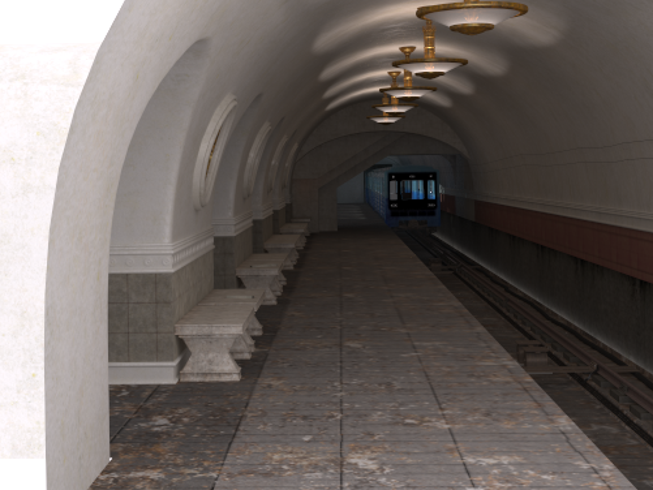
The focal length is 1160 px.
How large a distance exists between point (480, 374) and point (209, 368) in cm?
242

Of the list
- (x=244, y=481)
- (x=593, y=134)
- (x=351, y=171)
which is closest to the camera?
(x=244, y=481)

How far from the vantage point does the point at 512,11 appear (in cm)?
1023

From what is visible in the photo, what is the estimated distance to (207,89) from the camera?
9.99 meters

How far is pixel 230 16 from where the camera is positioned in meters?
8.73

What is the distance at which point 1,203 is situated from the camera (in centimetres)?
745

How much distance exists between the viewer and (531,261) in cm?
2589

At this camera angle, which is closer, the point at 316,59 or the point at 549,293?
the point at 316,59

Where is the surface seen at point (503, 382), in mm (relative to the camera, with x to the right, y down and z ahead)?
(1513, 1170, 10086)

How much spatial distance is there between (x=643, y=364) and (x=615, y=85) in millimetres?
4161

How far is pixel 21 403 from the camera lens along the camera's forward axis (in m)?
7.50

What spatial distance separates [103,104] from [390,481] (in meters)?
2.76

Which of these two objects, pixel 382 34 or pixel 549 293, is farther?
pixel 549 293

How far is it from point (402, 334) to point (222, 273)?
3.86 metres

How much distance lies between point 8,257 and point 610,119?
10735 millimetres

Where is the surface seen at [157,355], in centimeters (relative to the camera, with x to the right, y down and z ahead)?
(-149, 97, 1018)

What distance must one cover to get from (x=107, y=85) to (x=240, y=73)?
5299mm

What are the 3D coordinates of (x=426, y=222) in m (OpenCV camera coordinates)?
(4.03, -0.93, 46.79)

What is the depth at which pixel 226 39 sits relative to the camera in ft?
30.6

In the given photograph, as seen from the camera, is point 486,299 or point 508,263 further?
point 508,263

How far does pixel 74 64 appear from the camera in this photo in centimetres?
797

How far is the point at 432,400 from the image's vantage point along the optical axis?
30.6 ft

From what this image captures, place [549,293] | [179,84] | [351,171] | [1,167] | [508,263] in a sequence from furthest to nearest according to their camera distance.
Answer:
[351,171]
[508,263]
[549,293]
[179,84]
[1,167]
